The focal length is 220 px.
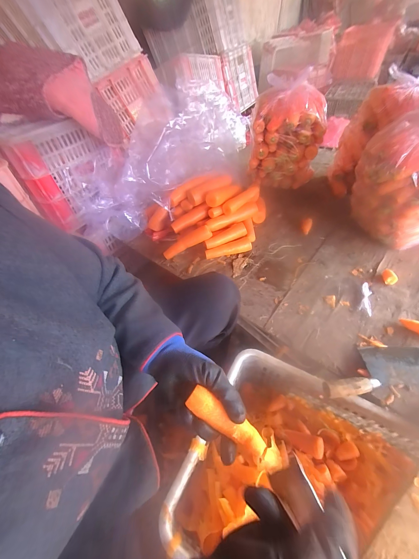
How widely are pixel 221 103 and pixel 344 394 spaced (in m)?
1.317

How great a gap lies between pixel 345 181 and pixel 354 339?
1.953ft

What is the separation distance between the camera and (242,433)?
262mm

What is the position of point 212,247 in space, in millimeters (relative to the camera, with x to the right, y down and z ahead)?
(9, -102, 700)

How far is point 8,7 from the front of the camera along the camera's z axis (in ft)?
2.098

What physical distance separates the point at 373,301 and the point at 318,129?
58.9 cm

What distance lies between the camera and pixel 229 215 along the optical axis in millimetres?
712

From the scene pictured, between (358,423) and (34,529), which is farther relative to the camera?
(358,423)

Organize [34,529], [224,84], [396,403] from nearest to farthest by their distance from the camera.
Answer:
[34,529], [396,403], [224,84]

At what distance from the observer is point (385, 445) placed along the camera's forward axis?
18.75 inches

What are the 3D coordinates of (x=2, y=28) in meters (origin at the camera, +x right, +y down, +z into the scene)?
(-0.663, -0.802, 0.711)

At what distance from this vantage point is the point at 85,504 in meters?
0.204

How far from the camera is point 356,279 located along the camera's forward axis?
1.974 feet

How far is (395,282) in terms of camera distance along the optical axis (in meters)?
0.575

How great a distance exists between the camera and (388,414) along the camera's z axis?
1.384ft

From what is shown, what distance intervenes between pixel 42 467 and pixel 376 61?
9.655 feet

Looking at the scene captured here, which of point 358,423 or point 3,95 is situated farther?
point 3,95

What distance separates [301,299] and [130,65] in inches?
40.73

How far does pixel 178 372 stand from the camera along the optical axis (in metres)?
0.298

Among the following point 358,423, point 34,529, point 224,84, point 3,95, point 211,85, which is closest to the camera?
point 34,529

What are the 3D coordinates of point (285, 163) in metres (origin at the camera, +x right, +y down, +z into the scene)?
(0.282, -0.429, 0.826)

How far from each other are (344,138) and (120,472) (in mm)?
1119
